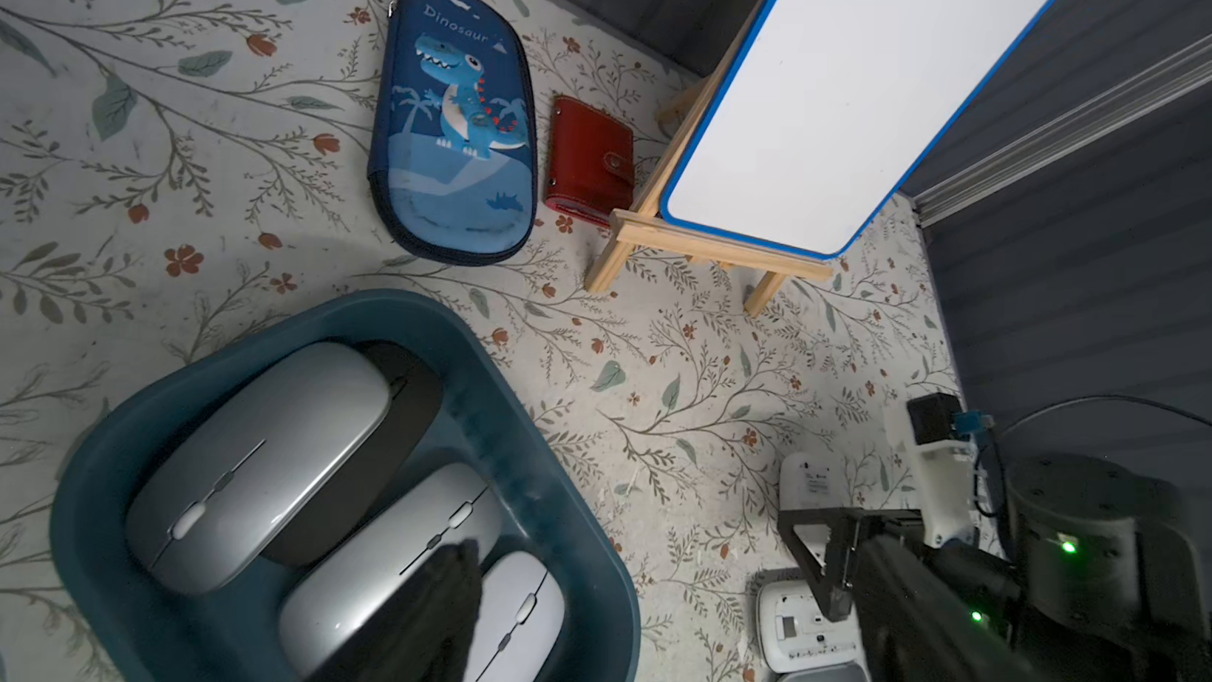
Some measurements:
Operator: How wide is the mouse located at 270,446 where the fingers would close on it in cm? Roughly is fine.
Robot: 6 centimeters
Operator: Could you estimate how far the blue dinosaur-print case located at 451,169 is from the camera in cm? Roughly is fine.
Robot: 34 centimeters
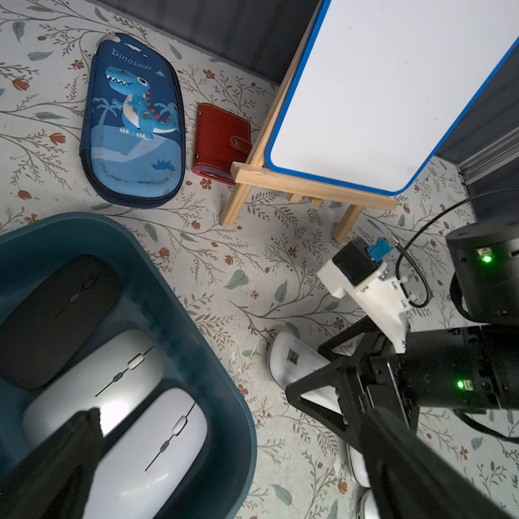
Operator: How wide is the blue dinosaur case located at 133,117 where the fingers would close on it in cm? Roughly is fine.
Robot: 11 centimeters
Operator: Could you estimate how far the black mouse located at 41,336 is from the camera in cm? Roughly is fine.
Robot: 23 centimeters
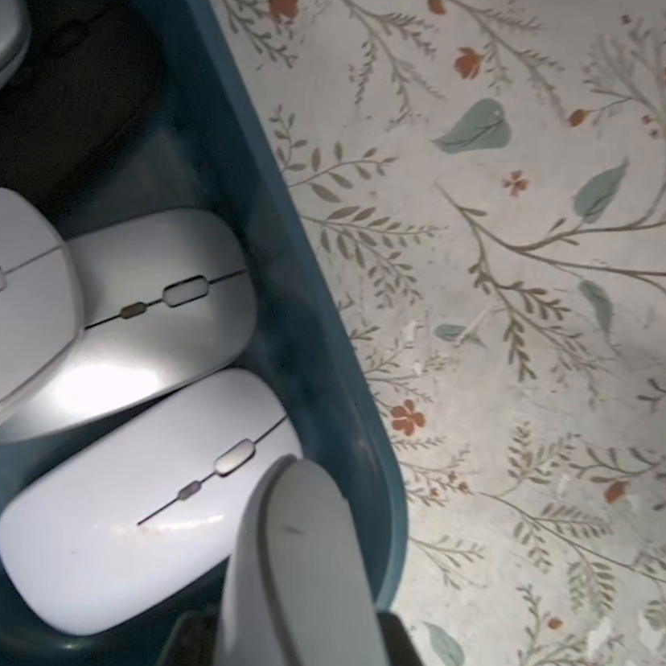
Operator: Could you estimate how far the mouse located at 125,522 is from the camera in cm? Roughly is fine.
Robot: 18 centimeters
